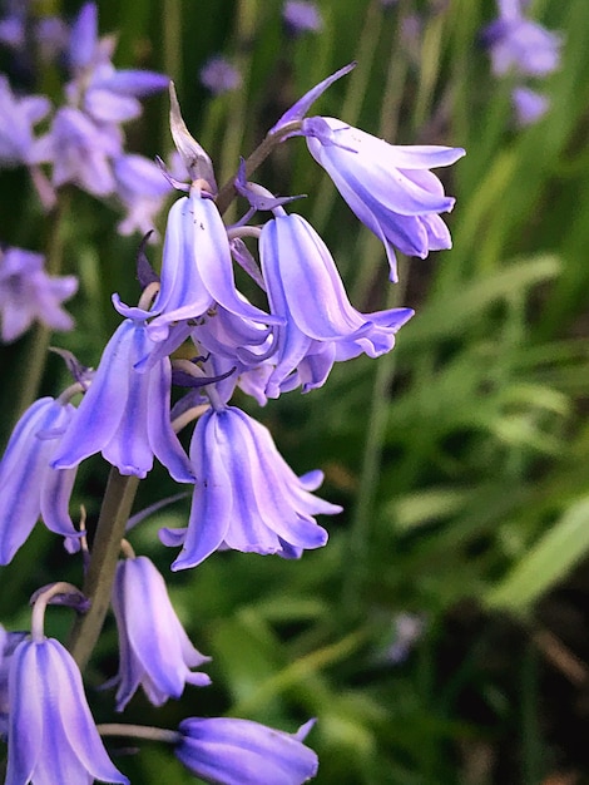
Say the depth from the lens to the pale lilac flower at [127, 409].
14.1 centimetres
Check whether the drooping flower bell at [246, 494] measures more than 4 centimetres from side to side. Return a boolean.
False
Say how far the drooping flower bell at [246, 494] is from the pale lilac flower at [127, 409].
1.7 centimetres
